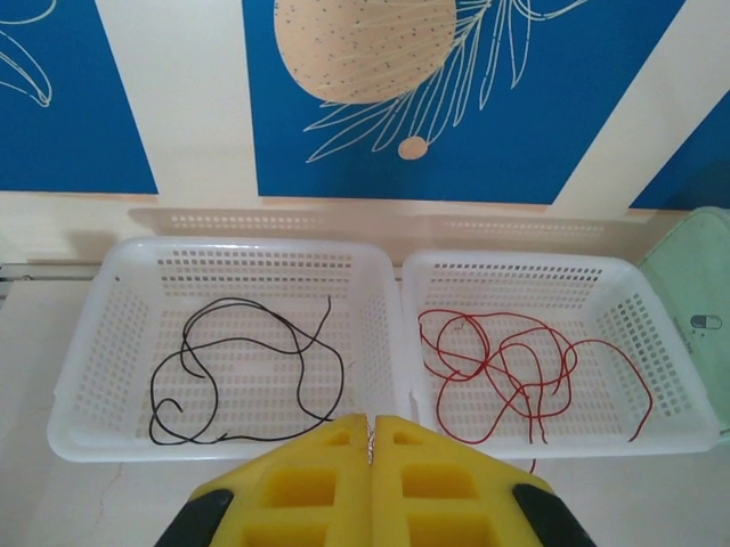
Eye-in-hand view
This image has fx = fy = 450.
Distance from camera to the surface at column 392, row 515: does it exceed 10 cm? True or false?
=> False.
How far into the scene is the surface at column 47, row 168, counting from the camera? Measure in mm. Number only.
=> 518
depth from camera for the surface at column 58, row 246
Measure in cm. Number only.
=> 62.7
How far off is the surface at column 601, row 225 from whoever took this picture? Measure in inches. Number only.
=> 27.5
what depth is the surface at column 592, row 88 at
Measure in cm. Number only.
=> 49.7
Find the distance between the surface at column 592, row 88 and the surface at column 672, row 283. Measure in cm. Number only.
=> 29.5
